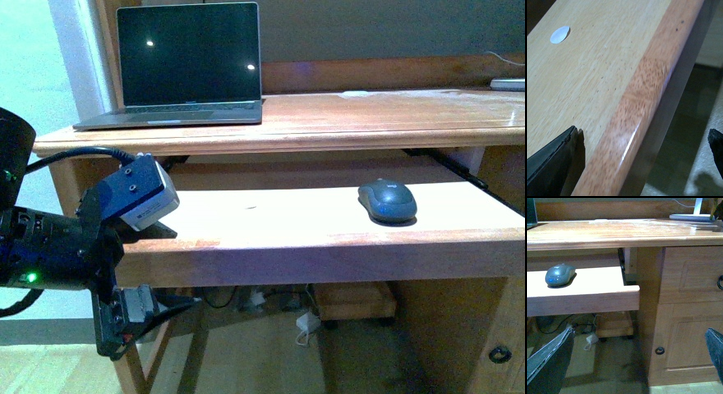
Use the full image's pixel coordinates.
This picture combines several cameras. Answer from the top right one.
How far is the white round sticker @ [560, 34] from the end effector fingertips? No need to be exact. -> My estimate: 0.13 metres.
